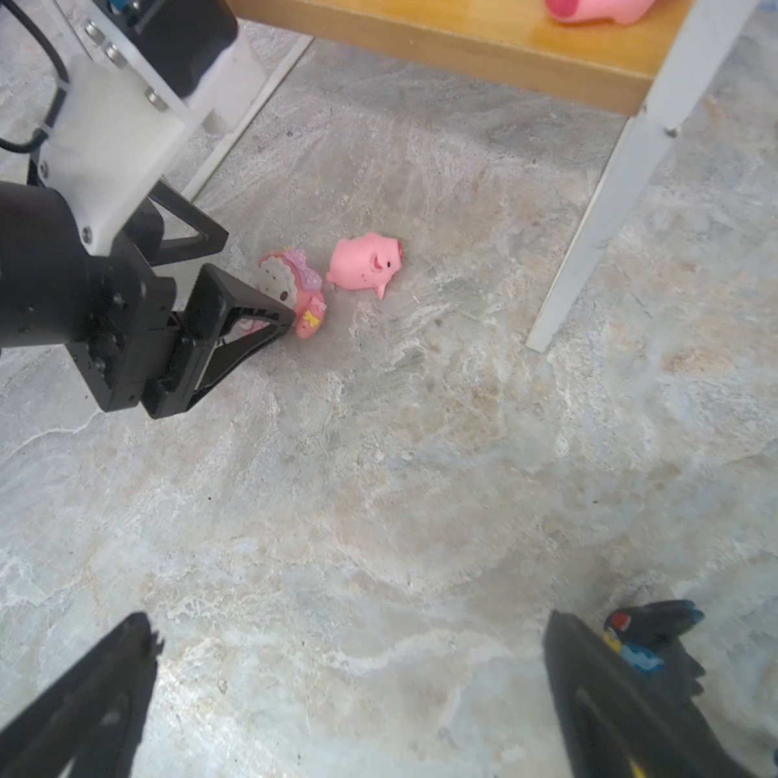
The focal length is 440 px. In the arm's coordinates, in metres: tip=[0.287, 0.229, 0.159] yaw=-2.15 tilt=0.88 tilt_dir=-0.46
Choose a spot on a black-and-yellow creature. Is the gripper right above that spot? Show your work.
Black-and-yellow creature: at (651, 646)
Where the gripper would land: (398, 613)
Error right in the picture ~ 0.104 m
Error up in the picture ~ -0.009 m
Picture right, in the arm's axes = (cos(yaw), sin(yaw)) = (cos(-2.15), sin(-2.15)) = (-0.547, -0.837)
Picture up, in the arm's axes = (-sin(yaw), cos(yaw)) = (0.837, -0.547)
Move = error right * picture right + error up * picture up = 0.104 * (-0.547, -0.837) + (-0.009) * (0.837, -0.547) = (-0.064, -0.082) m
Goal = tip + move = (0.287, 0.229) + (-0.064, -0.082) = (0.223, 0.147) m
Distance to move = sqrt((-0.064)**2 + (-0.082)**2) = 0.104 m
Lined up (within 0.02 m)? 0.104 >= 0.02, so no
